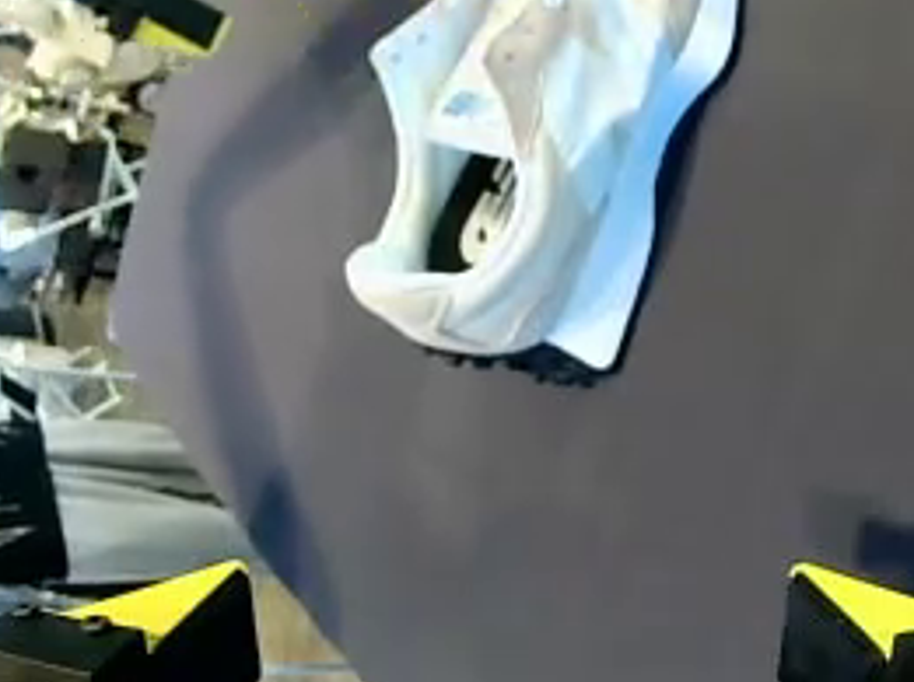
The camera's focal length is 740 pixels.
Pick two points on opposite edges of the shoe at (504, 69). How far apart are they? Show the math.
Real span ~ 13.1 cm
Opposite edges: (396, 28), (674, 133)
Span in the image = sqrt((674 - 396)**2 + (133 - 28)**2) = 297 px
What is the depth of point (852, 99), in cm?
27.7
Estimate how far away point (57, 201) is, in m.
2.376
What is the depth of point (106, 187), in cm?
248.4
